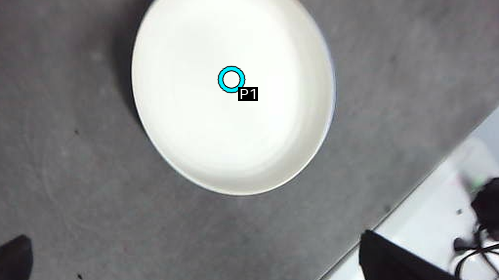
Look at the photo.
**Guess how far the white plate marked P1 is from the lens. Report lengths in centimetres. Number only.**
42.6

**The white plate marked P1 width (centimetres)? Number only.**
20.4

